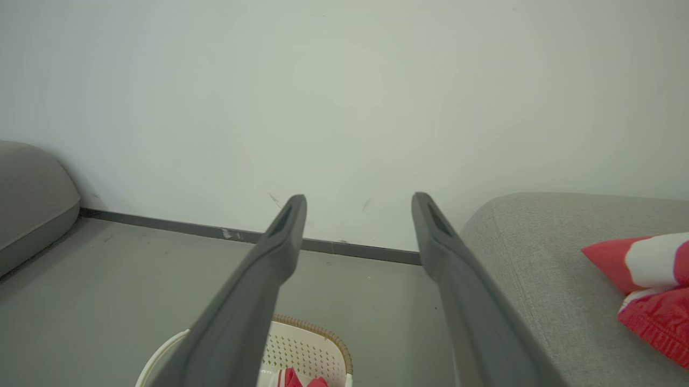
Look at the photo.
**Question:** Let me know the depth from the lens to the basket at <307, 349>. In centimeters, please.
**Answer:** 46.8 cm

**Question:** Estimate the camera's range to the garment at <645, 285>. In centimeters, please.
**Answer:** 19.6 cm

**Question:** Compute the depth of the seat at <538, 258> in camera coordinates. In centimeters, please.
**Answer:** 30.0 cm

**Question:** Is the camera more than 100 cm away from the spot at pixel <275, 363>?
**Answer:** No

